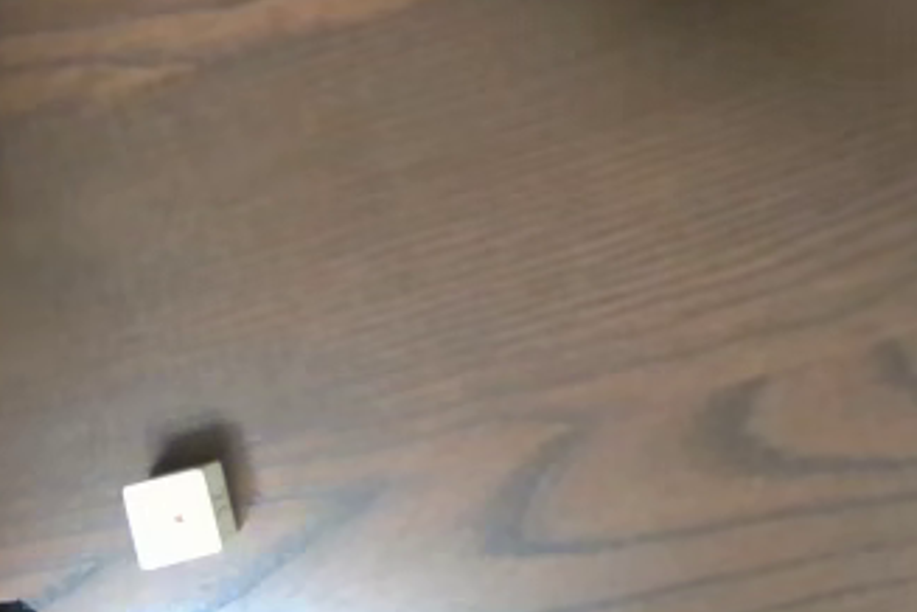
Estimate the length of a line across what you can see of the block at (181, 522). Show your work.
True span: about 2.9 cm
Endpoints: (170, 476), (190, 555)
Span in the image = sqrt((190 - 170)^2 + (555 - 476)^2) = 81 px
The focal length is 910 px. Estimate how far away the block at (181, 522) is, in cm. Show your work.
Depth = focal length * true span / span in the image = 910 * 2.9 / 81 = 32.6 cm
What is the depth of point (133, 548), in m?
0.357
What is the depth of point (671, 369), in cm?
36.5
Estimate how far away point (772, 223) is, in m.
0.367
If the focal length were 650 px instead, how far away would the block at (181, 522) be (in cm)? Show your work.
Depth = focal length * true span / span in the image = 650 * 2.9 / 81 = 23.3 cm
